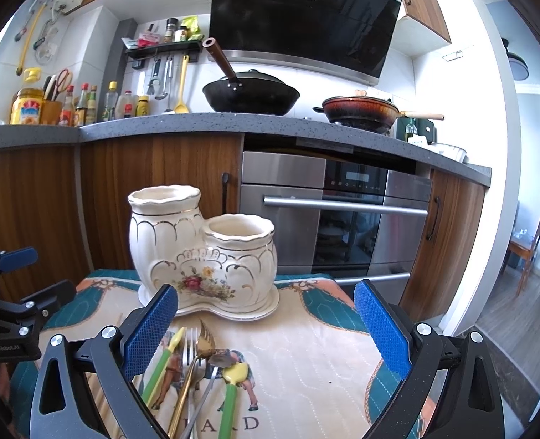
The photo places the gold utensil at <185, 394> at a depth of 13.3 cm.
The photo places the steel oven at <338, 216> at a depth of 55.3 cm.
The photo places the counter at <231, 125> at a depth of 43.4 cm.
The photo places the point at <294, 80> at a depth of 94.2 cm.
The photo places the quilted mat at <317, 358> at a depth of 19.5 cm.
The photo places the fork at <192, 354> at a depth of 18.0 cm.
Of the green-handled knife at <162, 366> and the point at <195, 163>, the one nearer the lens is the green-handled knife at <162, 366>.
